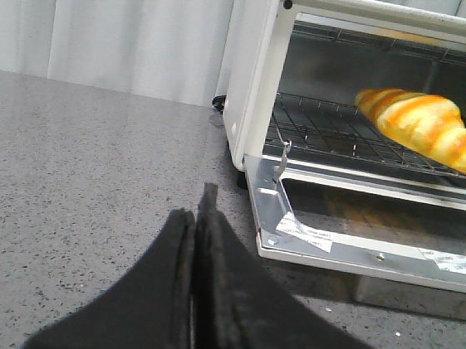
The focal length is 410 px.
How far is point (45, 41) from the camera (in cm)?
72.8
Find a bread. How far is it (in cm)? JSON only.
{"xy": [424, 122], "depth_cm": 37.9}
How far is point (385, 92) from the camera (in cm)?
43.9
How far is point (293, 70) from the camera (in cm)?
60.2
